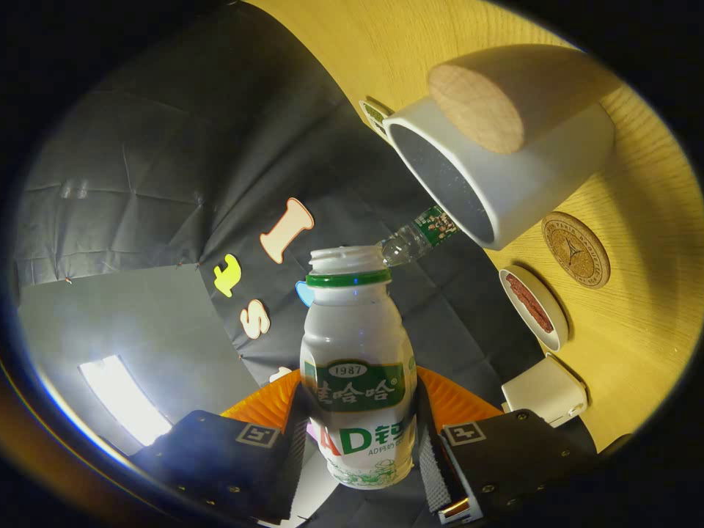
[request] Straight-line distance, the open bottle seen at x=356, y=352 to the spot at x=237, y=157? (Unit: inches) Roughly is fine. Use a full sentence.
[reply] The distance of the open bottle seen at x=356, y=352 from the spot at x=237, y=157 is about 39 in.
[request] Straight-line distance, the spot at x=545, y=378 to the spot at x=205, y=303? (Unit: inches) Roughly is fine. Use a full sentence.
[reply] The distance of the spot at x=545, y=378 from the spot at x=205, y=303 is about 67 in.
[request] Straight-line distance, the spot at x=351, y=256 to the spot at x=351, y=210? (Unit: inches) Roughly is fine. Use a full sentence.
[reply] The distance of the spot at x=351, y=256 from the spot at x=351, y=210 is about 30 in.
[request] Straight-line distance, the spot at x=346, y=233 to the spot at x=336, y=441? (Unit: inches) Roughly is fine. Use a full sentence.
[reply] The distance of the spot at x=346, y=233 from the spot at x=336, y=441 is about 31 in.
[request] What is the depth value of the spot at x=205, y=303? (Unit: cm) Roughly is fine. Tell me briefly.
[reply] The spot at x=205, y=303 is at a depth of 136 cm.
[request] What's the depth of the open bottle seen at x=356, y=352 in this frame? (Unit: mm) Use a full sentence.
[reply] Seen from the camera, the open bottle seen at x=356, y=352 lies at a depth of 89 mm.
